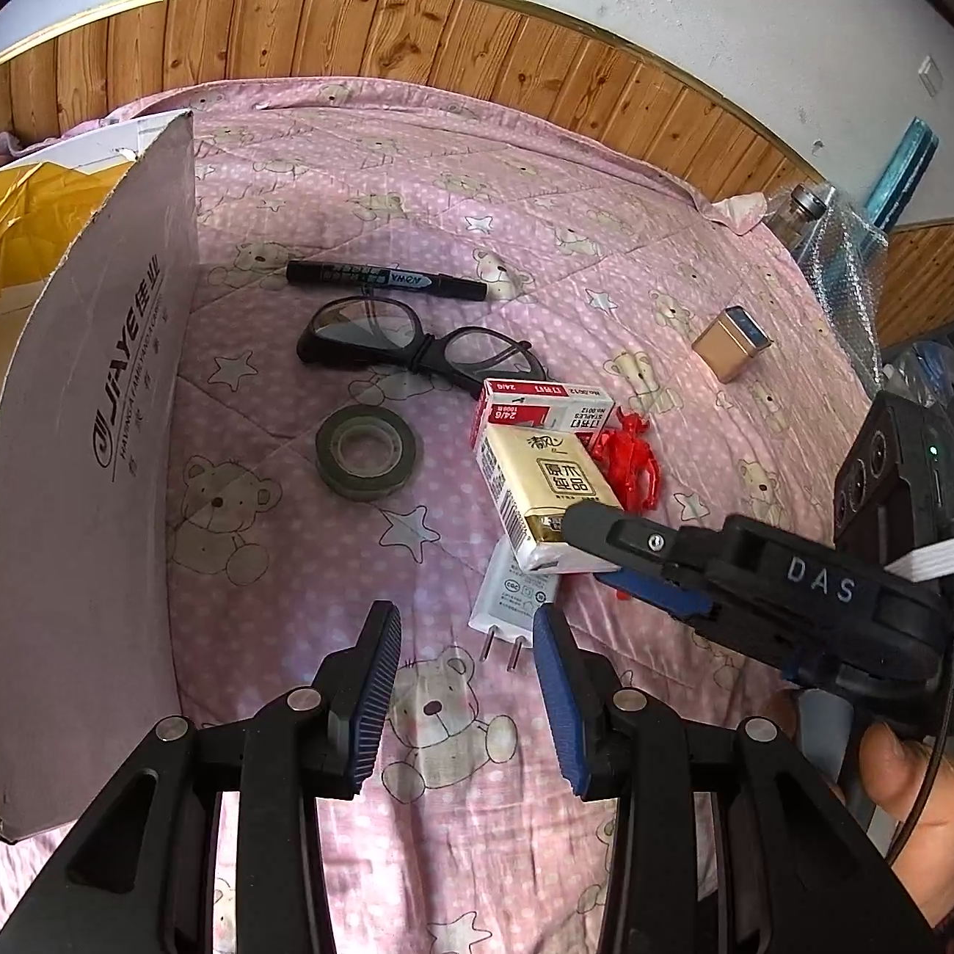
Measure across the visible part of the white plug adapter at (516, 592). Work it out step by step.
True size ≈ 2.8 cm
Opposite edges: (483, 581), (546, 603)
Apparent size = sqrt((546 - 483)^2 + (603 - 581)^2) = 67 px
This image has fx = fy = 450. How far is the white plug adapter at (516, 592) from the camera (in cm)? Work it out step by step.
Distance from the camera = focal length * true size / apparent size = 450 * 2.8 / 67 = 18.8 cm
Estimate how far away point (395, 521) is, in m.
0.201
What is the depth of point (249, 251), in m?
0.257
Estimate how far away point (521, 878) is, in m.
0.138
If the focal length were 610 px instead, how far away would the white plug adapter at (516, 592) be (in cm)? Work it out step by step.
Distance from the camera = focal length * true size / apparent size = 610 * 2.8 / 67 = 25.5 cm
